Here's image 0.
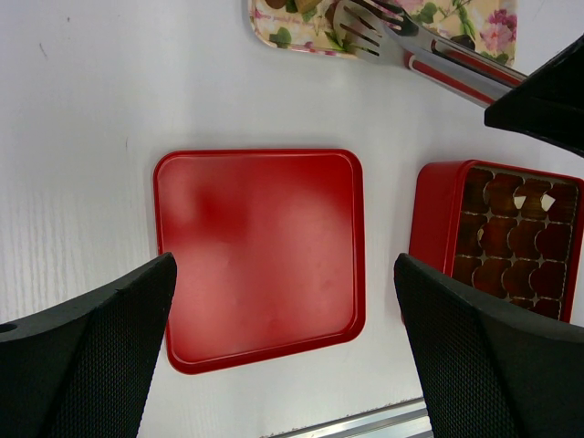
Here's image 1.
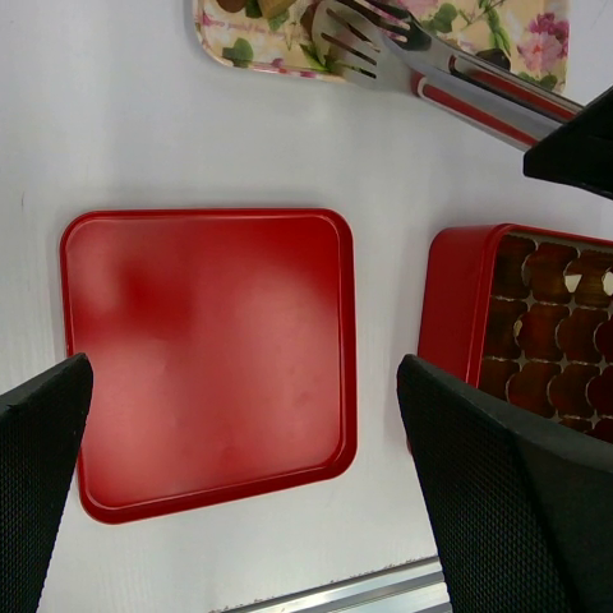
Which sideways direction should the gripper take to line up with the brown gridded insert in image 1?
right

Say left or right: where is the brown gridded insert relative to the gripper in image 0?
right

